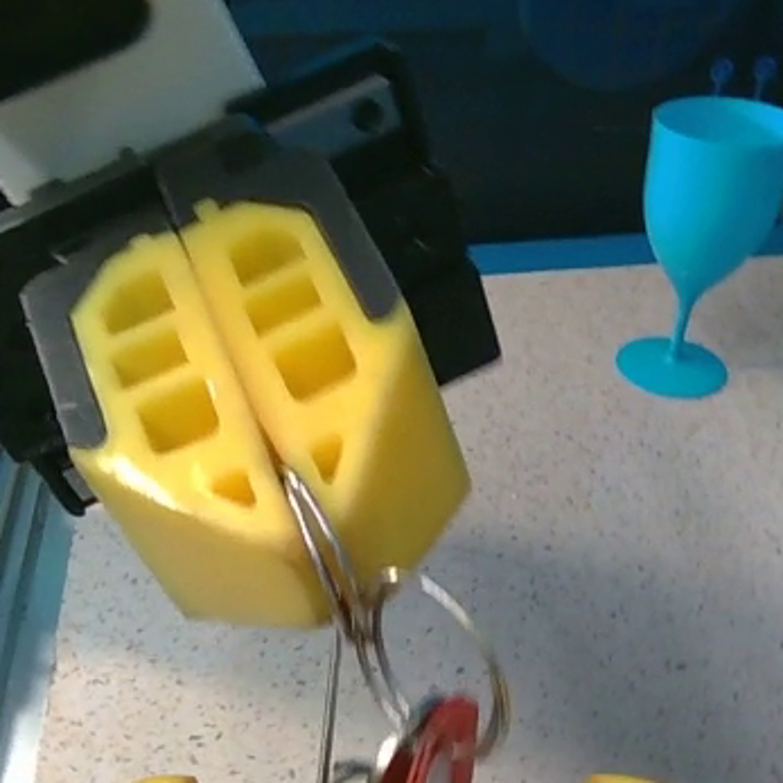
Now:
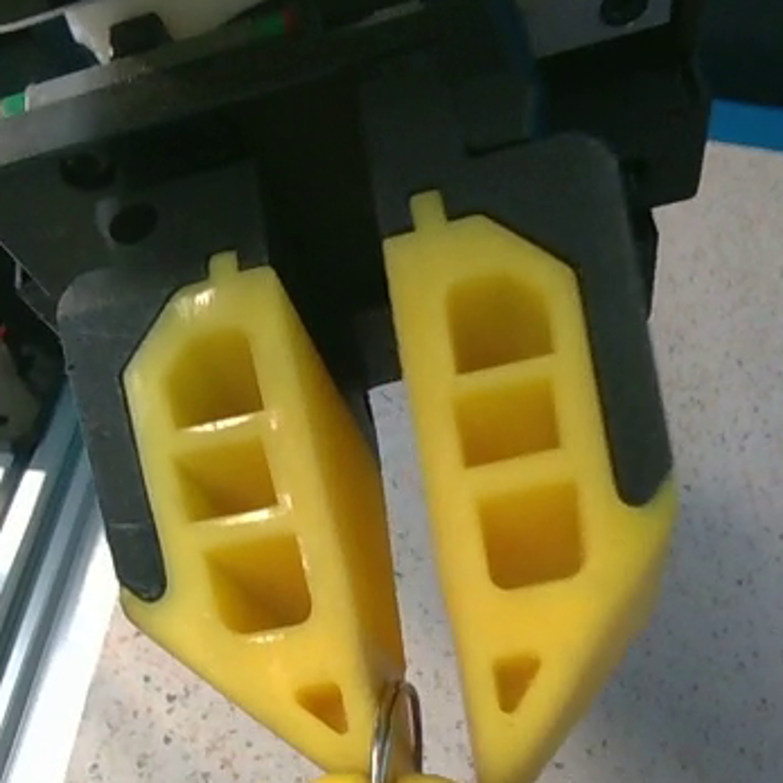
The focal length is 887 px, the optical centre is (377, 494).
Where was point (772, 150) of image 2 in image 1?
[559, 270]
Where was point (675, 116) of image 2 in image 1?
moved
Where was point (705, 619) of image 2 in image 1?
[590, 653]
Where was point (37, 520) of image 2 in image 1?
out of view
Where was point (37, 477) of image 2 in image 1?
out of view
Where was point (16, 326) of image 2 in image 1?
out of view
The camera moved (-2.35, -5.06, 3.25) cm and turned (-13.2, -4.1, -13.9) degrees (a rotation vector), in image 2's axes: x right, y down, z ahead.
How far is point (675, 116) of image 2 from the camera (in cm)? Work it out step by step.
Match in image 1: it moved, so can't triangulate
Depth ≈ 12.1 cm
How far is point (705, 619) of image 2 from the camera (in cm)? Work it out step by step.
Match in image 1: (590, 653)
Lens distortion: small
With the camera's turn undone = (590, 653) rotated by (13.2, 4.1, 13.9) degrees = (633, 504)
Disparity in y = 504 − 619 = -115 px
Pixels from centre = 504 − 494 = 10 px
Depth = (focal length × move down − pixels from centre × move ahead) / disparity = (887 × (-5.06) − 10 × 3.25) / (-115) = (-4488.22 − 32.5) / (-115) = -4520.72 / (-115) = 39.3 cm
